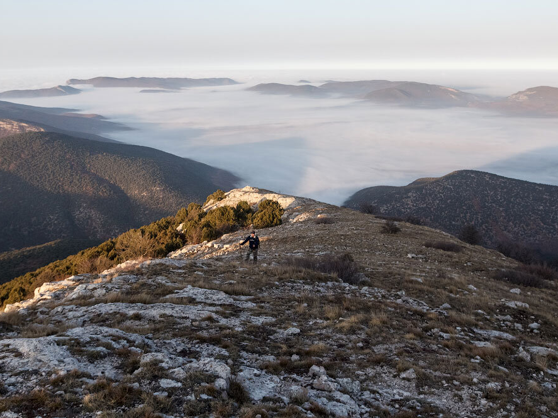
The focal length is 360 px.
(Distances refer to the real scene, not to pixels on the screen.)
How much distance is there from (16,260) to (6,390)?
198 ft

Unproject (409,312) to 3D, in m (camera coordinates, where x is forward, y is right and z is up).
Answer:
(9.97, 3.64, -2.89)

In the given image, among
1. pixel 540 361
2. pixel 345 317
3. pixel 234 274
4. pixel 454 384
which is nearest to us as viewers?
pixel 454 384

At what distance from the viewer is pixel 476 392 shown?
6017 millimetres

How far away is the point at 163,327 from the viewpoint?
25.3 feet

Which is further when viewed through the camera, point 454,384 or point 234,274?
point 234,274

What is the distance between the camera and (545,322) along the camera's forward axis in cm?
1029

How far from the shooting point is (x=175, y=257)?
23.2 metres

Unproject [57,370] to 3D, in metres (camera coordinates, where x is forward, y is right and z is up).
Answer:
(5.32, -3.30, -2.41)

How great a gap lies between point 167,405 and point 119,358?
1.75 metres

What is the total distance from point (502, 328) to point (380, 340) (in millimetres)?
4271

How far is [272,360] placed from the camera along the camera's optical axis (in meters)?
6.59

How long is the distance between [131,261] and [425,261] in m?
13.9

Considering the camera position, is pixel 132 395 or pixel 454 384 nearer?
pixel 132 395

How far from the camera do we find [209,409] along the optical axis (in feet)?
15.9

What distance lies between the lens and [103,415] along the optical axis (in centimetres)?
443

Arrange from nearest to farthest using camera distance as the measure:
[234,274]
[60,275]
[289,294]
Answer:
[289,294]
[234,274]
[60,275]

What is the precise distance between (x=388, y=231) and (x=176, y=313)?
1859cm

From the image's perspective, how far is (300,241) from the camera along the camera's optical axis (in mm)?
21736

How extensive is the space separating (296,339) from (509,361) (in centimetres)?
440

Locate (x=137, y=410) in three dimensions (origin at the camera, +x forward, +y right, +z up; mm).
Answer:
(4559, -1804, -2570)

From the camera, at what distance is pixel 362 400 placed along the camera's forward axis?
5.63 meters
